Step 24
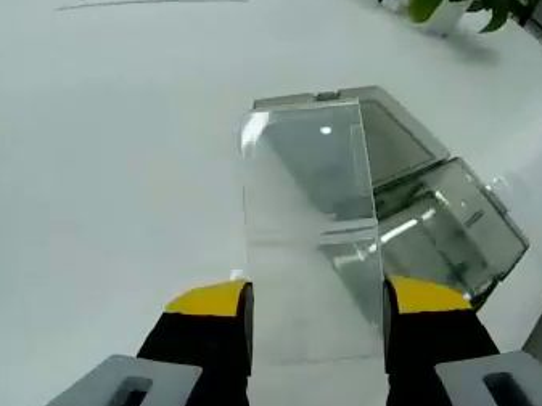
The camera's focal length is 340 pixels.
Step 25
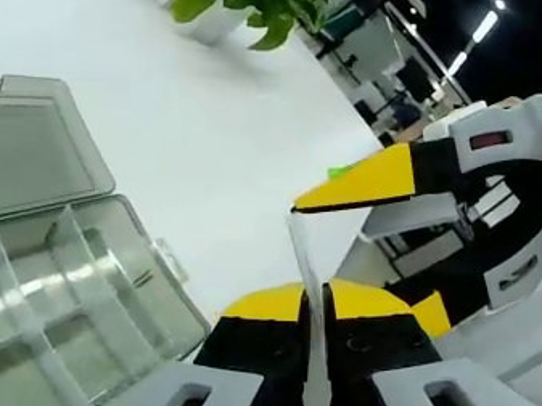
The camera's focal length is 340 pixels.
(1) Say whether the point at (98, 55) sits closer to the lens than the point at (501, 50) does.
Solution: Yes
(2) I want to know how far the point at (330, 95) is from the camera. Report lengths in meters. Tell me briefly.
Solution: It's roughly 1.341 m from the lens.
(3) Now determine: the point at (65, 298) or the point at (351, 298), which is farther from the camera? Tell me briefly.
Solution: The point at (65, 298) is further.
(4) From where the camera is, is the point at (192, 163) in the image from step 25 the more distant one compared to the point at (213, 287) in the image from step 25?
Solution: Yes
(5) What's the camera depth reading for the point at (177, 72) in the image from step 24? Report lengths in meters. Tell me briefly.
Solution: Somewhere near 0.316 m.
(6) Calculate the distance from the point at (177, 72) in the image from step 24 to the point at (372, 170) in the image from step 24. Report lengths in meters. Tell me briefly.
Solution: 0.213 m
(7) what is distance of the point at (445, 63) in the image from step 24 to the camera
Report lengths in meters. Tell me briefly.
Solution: Maybe 0.529 m.
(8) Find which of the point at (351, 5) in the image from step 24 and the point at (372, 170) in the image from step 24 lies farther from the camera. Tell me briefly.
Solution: The point at (351, 5) in the image from step 24 lies farther out.
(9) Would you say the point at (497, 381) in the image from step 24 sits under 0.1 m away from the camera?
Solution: Yes
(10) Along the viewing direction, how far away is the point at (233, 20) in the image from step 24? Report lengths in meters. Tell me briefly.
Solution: 0.405 m from the camera.
